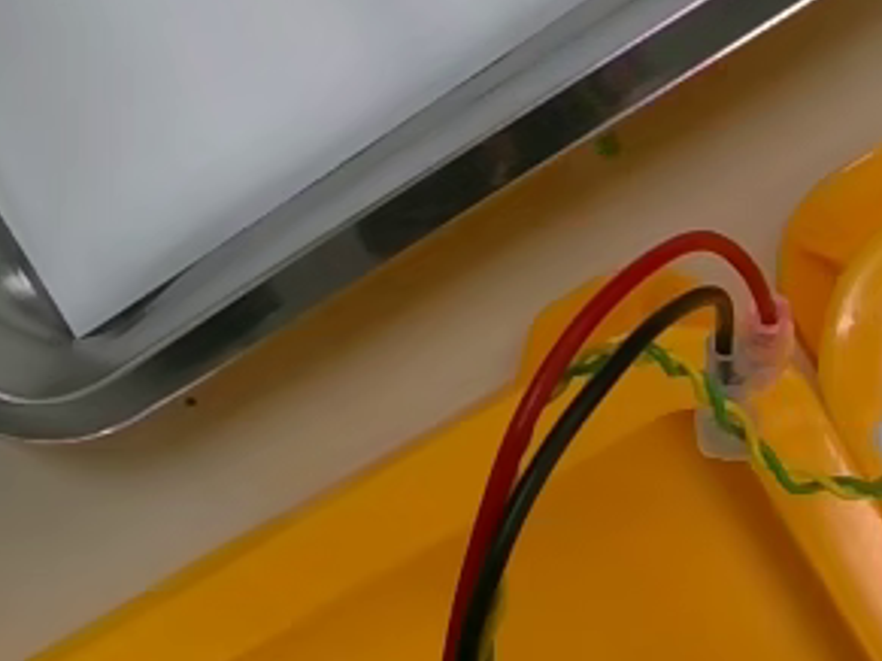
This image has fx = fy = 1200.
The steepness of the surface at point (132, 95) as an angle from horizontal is 2 deg.
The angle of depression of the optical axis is 72 deg.
